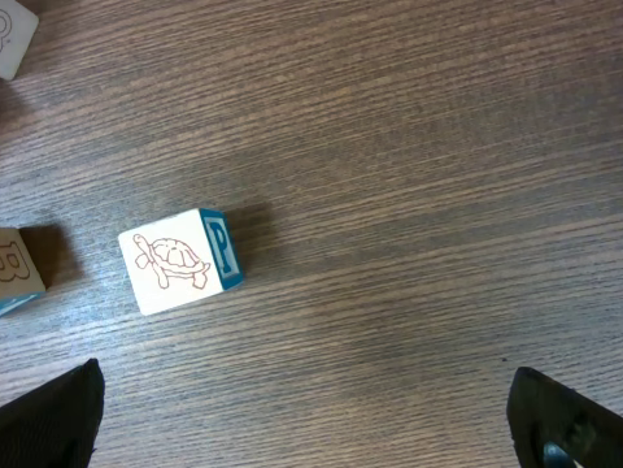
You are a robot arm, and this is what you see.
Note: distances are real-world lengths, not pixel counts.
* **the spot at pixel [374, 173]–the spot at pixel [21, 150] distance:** 150 millimetres.
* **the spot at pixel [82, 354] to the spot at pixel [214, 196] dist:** 88 millimetres.
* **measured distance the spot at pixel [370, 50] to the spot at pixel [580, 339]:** 138 millimetres.
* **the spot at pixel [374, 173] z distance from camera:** 166 millimetres.
